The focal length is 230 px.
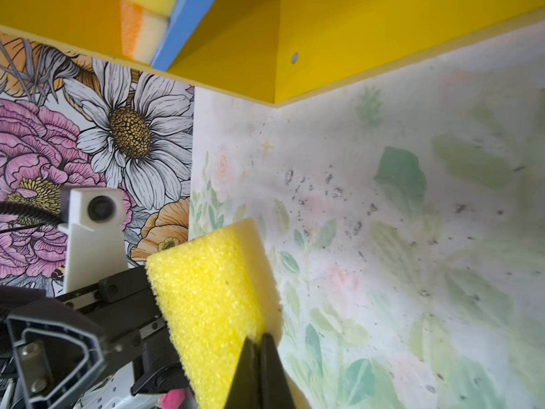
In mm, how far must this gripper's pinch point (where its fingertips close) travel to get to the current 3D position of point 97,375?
89

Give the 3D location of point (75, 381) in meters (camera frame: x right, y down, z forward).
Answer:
(-0.107, 0.089, 0.112)

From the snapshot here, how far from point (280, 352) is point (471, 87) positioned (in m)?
0.299

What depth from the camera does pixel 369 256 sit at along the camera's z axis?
194 millimetres

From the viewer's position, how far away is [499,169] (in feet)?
0.443

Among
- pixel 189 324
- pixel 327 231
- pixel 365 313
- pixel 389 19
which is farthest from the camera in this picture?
pixel 327 231

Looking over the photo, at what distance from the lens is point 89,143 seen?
47.3 centimetres

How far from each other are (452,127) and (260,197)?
0.711 ft

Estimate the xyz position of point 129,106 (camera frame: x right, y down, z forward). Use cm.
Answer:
(-32.0, -20.4, 50.3)

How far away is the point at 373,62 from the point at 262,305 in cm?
18.0

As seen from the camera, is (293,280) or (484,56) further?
(293,280)

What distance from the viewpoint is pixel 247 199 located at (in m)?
0.349

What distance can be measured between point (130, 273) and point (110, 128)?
0.430m

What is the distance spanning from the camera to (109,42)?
6.90 inches

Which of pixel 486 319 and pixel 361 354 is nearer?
pixel 486 319

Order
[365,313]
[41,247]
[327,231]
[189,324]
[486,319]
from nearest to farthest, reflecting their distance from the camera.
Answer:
[189,324]
[486,319]
[365,313]
[327,231]
[41,247]

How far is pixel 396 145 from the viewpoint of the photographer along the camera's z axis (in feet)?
0.583

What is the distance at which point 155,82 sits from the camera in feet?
1.712

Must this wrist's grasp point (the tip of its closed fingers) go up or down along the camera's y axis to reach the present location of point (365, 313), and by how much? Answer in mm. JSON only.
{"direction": "down", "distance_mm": 32}

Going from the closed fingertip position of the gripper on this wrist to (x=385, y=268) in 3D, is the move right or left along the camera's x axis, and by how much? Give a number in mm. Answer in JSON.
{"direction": "right", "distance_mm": 95}

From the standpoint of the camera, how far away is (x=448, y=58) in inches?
6.07

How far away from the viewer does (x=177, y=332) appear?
105 millimetres

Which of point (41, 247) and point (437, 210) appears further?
point (41, 247)

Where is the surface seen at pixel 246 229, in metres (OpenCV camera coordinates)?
(-0.012, 0.011, 0.103)

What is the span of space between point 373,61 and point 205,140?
37.3 centimetres

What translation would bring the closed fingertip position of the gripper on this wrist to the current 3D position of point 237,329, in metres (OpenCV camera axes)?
(-0.008, -0.008, -0.001)

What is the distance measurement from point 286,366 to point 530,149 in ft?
0.940
